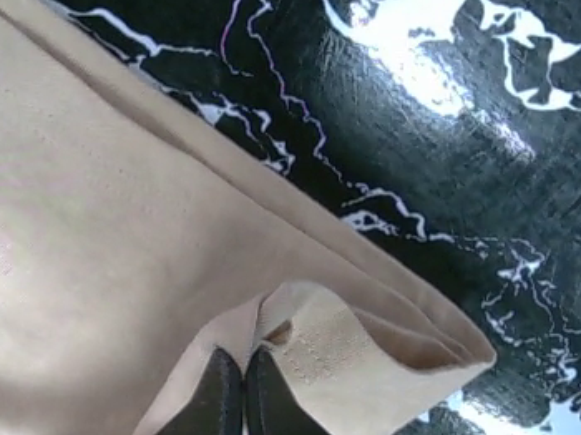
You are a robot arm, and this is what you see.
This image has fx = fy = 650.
Q: What is the depth value of the surface at (93, 160)?
(a) 4 centimetres (b) 11 centimetres (c) 18 centimetres (d) 6 centimetres
A: (c) 18 centimetres
Q: what is distance of the surface at (284, 30) to the camera
(a) 16 centimetres (b) 10 centimetres
A: (a) 16 centimetres
Q: Need the farther of the surface at (219, 32) and the surface at (168, 395) from the camera.
(a) the surface at (219, 32) (b) the surface at (168, 395)
A: (b) the surface at (168, 395)
